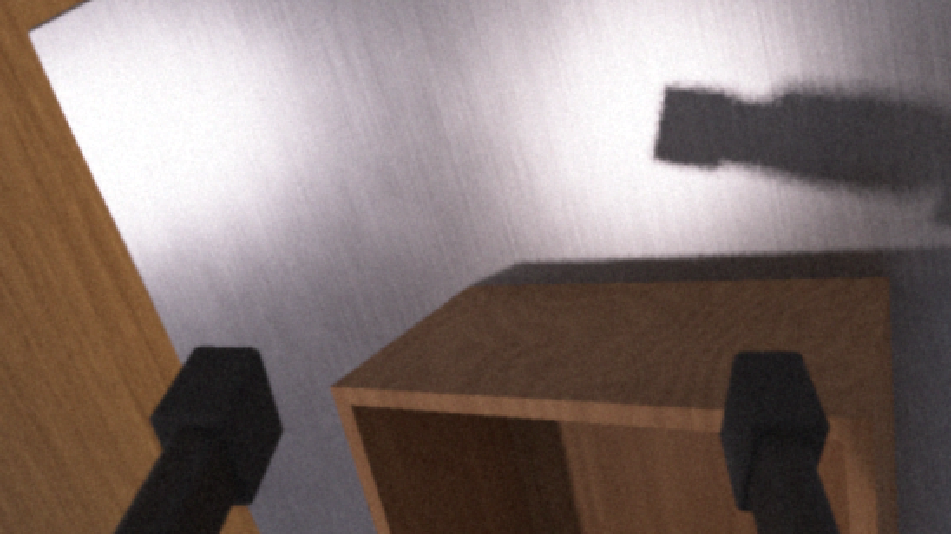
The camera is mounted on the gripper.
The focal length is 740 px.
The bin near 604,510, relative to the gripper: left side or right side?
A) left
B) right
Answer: B)
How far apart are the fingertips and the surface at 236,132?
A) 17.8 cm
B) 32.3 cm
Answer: A)
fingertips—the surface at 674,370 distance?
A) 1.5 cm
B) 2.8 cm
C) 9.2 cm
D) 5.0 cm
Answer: D)
